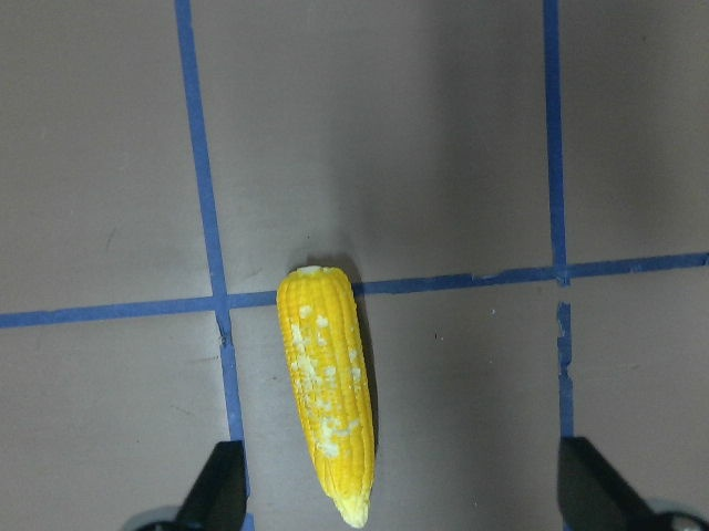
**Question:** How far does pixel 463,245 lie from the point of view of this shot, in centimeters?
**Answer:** The camera is 36 centimeters from pixel 463,245.

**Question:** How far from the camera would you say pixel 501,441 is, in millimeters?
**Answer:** Roughly 379 millimeters from the viewpoint.

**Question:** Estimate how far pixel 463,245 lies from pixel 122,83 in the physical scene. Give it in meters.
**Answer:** Looks like 0.25 meters.

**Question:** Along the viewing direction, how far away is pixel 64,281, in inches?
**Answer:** The camera is 14 inches from pixel 64,281.

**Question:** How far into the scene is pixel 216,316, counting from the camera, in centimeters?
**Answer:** The camera is 36 centimeters from pixel 216,316.

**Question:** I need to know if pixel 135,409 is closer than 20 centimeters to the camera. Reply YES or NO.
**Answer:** NO

